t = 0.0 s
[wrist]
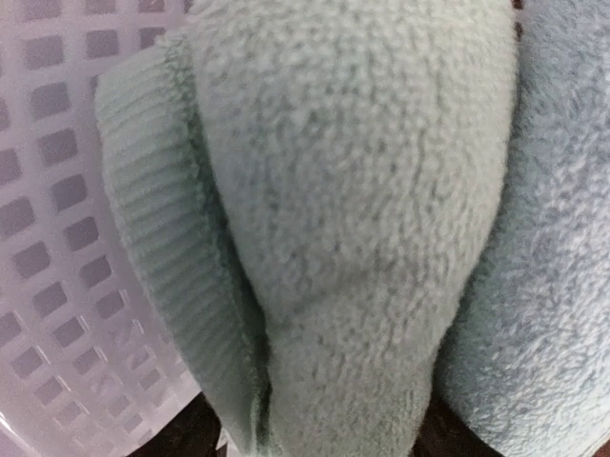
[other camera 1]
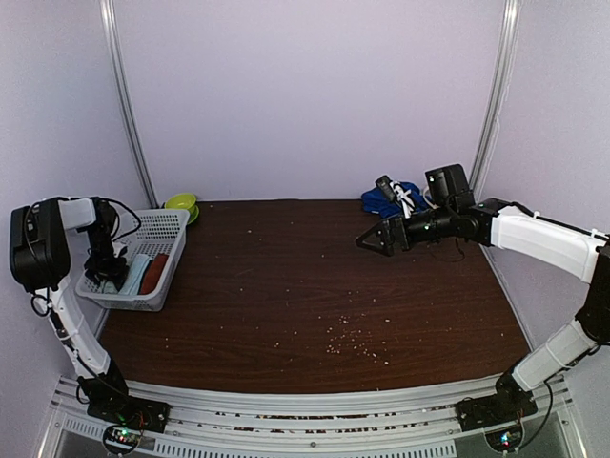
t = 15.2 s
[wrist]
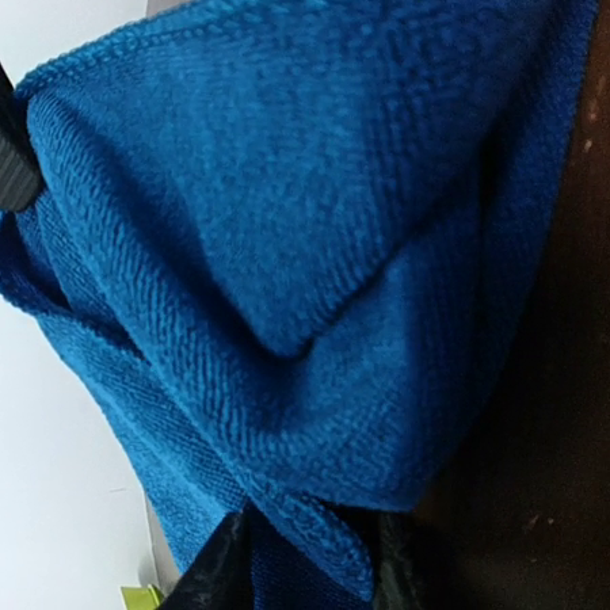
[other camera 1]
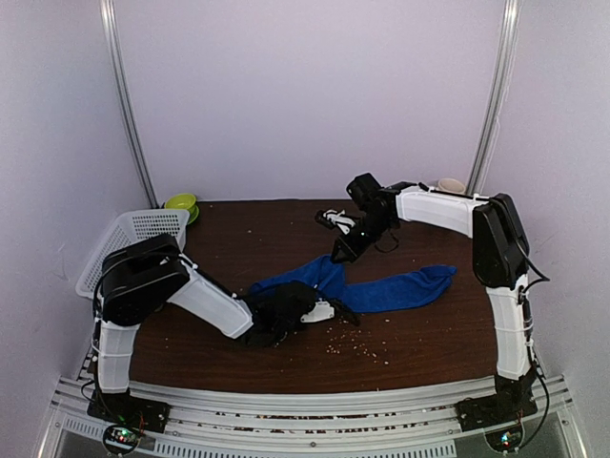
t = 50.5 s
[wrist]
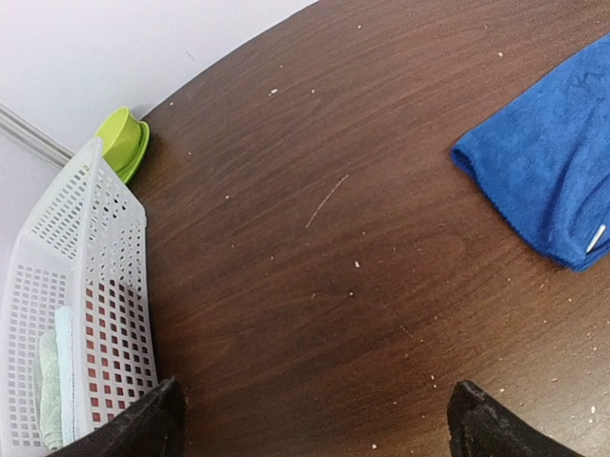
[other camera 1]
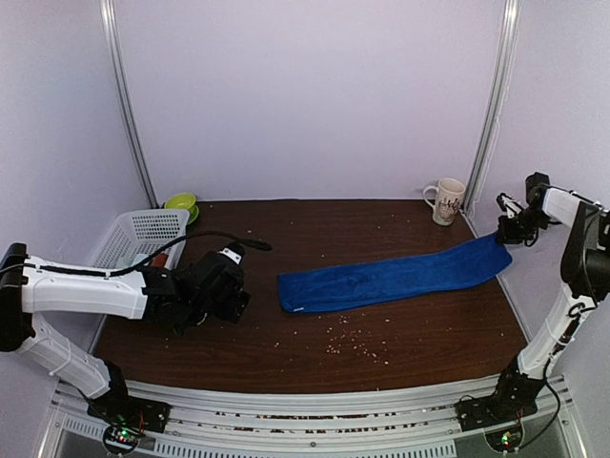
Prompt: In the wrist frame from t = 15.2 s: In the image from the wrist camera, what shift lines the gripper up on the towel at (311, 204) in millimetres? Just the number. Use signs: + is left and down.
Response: (1, -74)

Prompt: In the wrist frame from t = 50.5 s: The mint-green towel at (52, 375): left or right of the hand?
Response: left

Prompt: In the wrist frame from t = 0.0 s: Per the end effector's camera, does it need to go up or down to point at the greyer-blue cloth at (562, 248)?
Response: up

